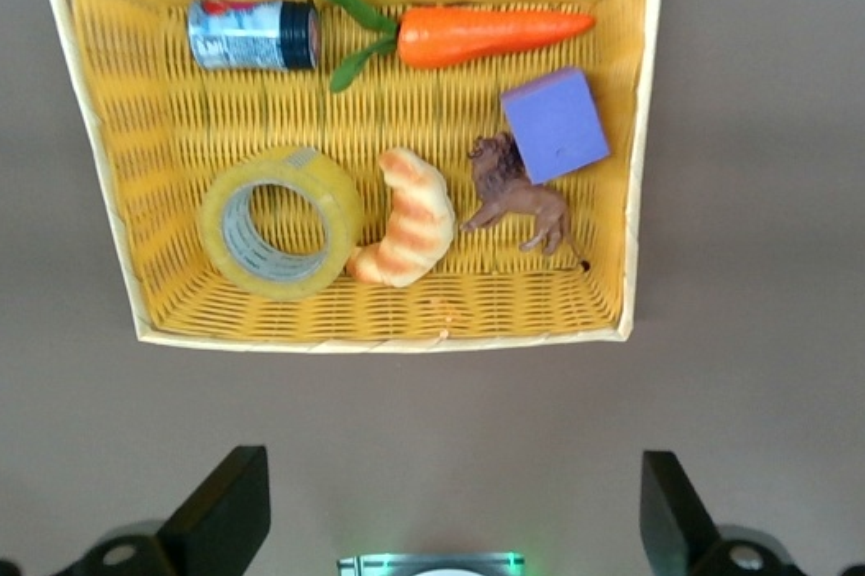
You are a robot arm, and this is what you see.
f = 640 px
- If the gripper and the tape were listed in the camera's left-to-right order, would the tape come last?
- no
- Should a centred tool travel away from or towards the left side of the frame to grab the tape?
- towards
